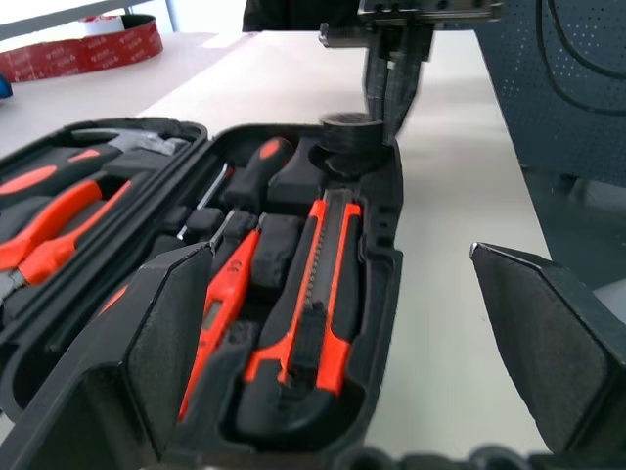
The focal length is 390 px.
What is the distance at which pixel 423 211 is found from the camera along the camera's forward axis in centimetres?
24.7

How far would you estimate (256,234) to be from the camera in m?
0.21

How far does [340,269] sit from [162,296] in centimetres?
11.8

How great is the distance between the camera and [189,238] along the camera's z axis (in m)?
0.21

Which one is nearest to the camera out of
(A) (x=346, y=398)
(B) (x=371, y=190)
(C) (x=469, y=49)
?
(A) (x=346, y=398)

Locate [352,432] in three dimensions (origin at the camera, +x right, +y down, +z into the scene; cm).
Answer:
(1.2, 6.1, 11.9)

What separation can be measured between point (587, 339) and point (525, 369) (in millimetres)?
20

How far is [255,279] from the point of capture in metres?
0.18

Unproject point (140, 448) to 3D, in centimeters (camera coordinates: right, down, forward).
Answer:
(-2.9, 3.6, 6.4)

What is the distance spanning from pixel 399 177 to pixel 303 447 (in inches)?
6.23

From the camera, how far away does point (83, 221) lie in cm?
22.5

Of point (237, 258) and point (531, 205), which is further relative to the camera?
point (531, 205)

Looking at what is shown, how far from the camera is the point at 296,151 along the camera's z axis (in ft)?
0.90

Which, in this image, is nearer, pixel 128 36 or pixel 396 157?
pixel 396 157

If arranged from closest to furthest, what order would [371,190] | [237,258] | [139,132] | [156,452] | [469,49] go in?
[156,452] < [237,258] < [371,190] < [139,132] < [469,49]

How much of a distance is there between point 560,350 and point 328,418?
0.08 metres

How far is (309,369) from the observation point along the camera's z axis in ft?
0.47

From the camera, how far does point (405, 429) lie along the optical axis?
0.14m

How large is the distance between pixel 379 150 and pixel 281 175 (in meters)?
0.07

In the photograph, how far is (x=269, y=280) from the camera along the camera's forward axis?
0.604 ft

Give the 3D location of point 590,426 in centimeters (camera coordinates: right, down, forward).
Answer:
(4.5, 3.1, 6.2)

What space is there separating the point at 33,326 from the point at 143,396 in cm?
12.7

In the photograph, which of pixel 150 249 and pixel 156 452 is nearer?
pixel 156 452
